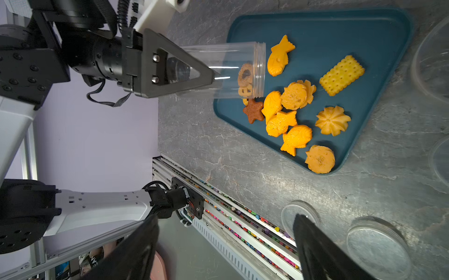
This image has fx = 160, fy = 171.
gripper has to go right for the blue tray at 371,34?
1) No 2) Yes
2)

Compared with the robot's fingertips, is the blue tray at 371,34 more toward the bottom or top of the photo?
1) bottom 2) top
2)

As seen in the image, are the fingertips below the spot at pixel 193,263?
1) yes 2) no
2)

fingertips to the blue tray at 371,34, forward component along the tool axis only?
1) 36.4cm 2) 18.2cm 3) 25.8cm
2)

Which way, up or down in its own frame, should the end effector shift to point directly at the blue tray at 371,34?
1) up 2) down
1)

